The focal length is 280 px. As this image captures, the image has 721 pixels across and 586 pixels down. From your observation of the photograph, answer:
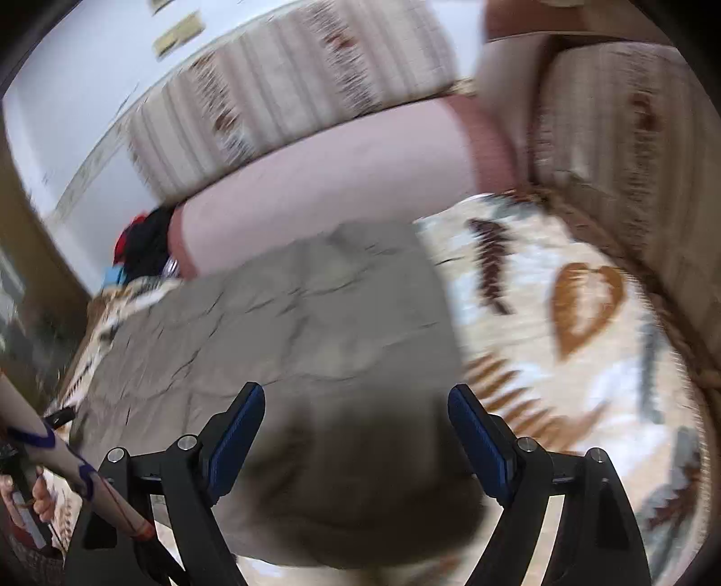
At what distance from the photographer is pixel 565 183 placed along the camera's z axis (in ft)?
1.063

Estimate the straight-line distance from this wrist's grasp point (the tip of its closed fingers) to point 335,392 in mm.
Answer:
49

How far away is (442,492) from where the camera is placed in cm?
11.7

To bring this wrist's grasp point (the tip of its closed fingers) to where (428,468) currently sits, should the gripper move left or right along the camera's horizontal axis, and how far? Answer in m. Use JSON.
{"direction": "right", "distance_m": 0.037}

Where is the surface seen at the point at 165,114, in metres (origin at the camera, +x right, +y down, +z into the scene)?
(-0.425, -0.440, 0.387)

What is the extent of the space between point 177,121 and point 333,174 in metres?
0.392

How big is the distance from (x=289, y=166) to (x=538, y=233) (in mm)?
449

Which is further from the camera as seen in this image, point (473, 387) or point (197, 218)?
point (197, 218)

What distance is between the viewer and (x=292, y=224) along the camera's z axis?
1.653ft

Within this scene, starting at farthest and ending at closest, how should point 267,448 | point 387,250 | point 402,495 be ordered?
point 387,250 > point 267,448 > point 402,495

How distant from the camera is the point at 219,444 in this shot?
0.227 ft

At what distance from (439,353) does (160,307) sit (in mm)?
338

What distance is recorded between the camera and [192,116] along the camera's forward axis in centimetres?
40.4

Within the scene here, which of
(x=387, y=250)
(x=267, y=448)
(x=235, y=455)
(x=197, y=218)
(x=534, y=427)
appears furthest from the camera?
(x=197, y=218)

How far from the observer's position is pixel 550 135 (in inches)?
12.41

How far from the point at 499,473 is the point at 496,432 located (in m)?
0.017

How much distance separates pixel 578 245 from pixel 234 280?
0.449 metres

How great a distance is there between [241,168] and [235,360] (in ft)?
1.556

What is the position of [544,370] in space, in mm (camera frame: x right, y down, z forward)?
(175, 55, 211)

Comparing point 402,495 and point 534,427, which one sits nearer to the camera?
point 402,495

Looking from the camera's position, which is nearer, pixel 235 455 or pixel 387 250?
pixel 235 455

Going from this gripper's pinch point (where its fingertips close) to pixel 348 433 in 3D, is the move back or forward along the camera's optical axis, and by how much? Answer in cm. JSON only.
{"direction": "forward", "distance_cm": 2.3}

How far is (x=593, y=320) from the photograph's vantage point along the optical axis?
21.5 cm

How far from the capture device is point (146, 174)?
1.506ft

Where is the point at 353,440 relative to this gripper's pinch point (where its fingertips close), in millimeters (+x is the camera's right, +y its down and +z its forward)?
(-3, 38, 20)

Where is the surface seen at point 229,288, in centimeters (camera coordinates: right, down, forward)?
(-13.7, -2.5, 27.8)

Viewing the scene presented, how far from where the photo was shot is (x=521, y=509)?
45 millimetres
